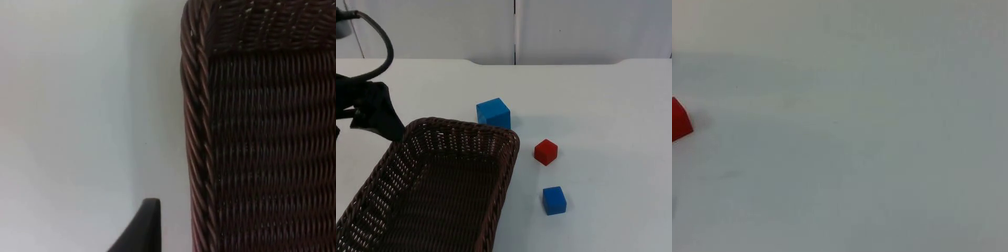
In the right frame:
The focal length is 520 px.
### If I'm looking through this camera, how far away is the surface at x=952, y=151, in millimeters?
about 500 mm

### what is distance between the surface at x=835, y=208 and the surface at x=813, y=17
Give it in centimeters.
about 28.8 cm

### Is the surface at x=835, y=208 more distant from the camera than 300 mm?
yes

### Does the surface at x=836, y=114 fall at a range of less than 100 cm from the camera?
yes

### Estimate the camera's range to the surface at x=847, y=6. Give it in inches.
about 26.5 in

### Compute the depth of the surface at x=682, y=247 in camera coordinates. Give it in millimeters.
about 441 mm

